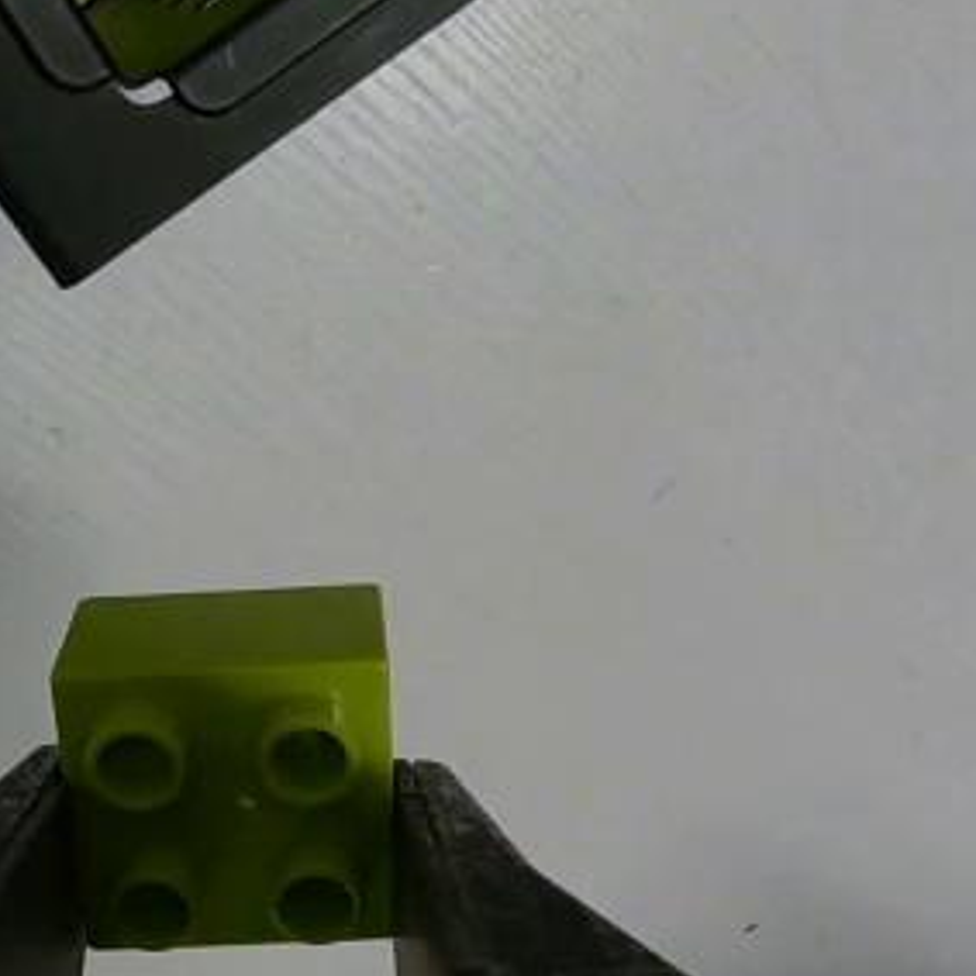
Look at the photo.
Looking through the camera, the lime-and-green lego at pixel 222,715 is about 0.12 m away.
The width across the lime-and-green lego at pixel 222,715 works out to 0.03 m.
